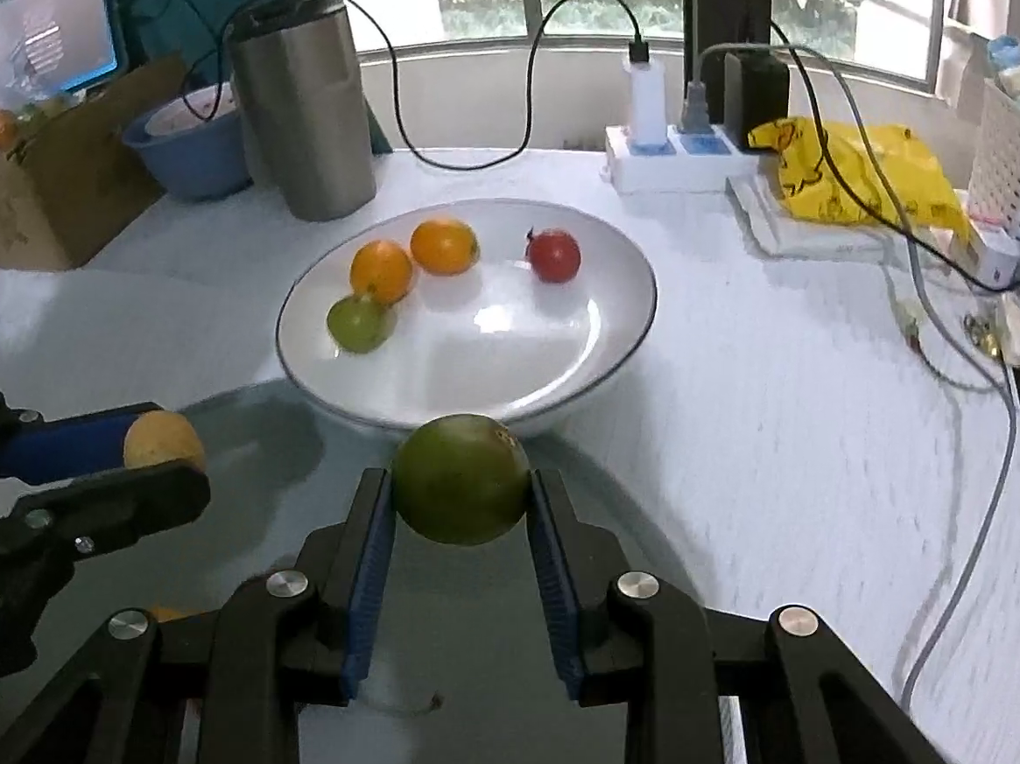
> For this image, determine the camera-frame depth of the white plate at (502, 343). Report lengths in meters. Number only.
0.26
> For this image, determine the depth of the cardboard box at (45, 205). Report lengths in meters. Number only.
0.36
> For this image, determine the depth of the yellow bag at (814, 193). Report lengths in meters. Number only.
0.25
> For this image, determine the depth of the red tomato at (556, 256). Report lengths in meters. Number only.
0.27
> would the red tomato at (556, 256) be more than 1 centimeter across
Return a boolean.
true
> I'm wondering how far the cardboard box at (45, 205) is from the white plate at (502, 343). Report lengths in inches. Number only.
16
